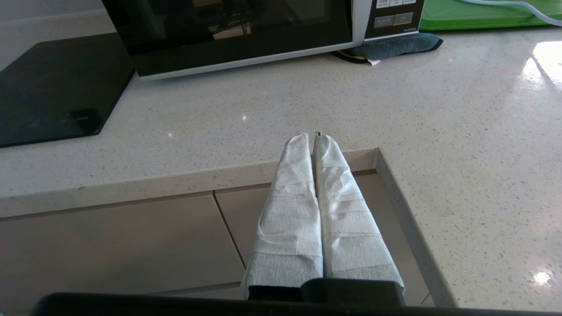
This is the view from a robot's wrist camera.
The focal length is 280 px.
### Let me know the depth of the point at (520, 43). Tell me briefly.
Roughly 50.1 centimeters from the viewpoint.

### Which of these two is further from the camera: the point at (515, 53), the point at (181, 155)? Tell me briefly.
The point at (515, 53).

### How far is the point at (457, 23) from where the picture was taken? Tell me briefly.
Maybe 54.1 centimeters.

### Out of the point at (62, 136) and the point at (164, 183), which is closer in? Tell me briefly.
The point at (164, 183), by the look of it.

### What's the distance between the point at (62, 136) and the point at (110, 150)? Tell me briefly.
10.0 centimeters or so.

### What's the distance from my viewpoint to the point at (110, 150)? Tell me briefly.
Roughly 39.6 centimeters from the viewpoint.

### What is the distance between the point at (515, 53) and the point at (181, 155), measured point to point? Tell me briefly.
Close to 57.3 centimeters.

